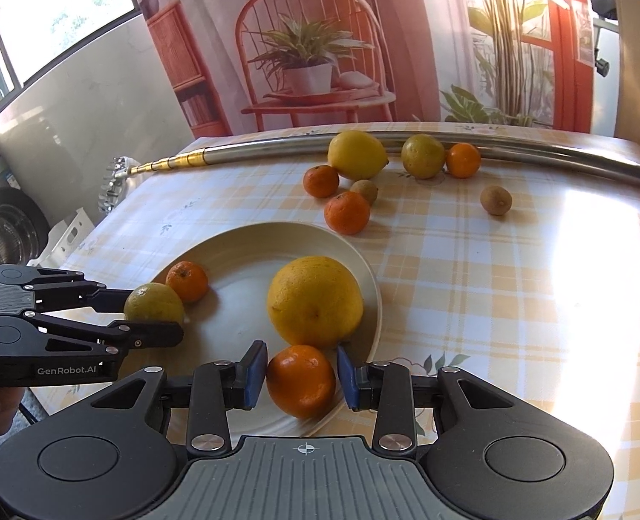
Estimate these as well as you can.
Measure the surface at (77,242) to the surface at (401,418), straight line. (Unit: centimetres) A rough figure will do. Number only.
136
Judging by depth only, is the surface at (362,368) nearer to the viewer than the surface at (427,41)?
yes
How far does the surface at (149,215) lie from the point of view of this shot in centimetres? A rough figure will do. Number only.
42
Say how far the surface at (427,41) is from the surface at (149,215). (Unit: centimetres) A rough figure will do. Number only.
68
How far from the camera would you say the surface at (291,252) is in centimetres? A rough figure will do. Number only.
26
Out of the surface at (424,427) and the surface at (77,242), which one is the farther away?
surface at (77,242)
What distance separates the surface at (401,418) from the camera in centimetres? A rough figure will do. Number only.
7
